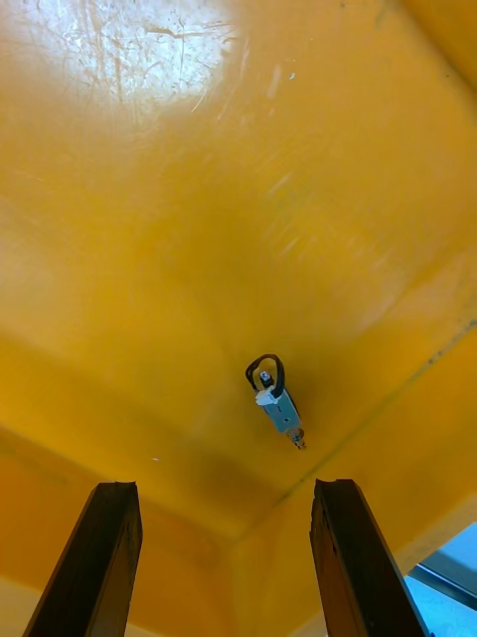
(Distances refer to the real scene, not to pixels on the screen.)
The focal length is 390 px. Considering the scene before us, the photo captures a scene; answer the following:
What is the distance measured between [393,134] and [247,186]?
0.217 feet

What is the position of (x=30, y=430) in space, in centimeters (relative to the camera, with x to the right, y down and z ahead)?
(-10.7, 6.5, 20.9)

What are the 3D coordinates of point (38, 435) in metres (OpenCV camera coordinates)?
(-0.103, 0.069, 0.210)

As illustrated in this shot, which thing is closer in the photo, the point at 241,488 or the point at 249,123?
the point at 249,123

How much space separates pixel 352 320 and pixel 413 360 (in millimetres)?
46

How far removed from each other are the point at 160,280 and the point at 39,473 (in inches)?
4.92

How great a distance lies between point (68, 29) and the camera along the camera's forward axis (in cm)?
14.2

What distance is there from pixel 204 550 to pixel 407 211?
22.4cm

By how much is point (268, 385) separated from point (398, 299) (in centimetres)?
8.0

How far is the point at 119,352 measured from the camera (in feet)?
0.641

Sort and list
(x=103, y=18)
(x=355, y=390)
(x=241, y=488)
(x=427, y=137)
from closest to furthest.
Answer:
(x=103, y=18) < (x=427, y=137) < (x=355, y=390) < (x=241, y=488)

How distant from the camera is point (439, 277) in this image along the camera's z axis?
0.639 feet

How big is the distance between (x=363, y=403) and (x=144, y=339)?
4.99 inches

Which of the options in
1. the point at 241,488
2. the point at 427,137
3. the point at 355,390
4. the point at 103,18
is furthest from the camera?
the point at 241,488

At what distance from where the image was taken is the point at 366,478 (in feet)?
0.681

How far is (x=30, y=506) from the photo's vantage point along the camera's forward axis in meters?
0.191

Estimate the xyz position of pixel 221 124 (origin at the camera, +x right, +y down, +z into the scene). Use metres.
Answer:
(-0.003, -0.075, 0.160)

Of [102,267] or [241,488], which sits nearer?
[102,267]

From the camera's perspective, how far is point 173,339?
19.5cm

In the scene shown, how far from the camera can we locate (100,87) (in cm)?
15.0

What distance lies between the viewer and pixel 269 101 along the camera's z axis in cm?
15.8

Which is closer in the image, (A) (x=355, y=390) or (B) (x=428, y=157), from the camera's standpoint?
(B) (x=428, y=157)

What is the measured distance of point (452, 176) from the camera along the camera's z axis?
0.176 m
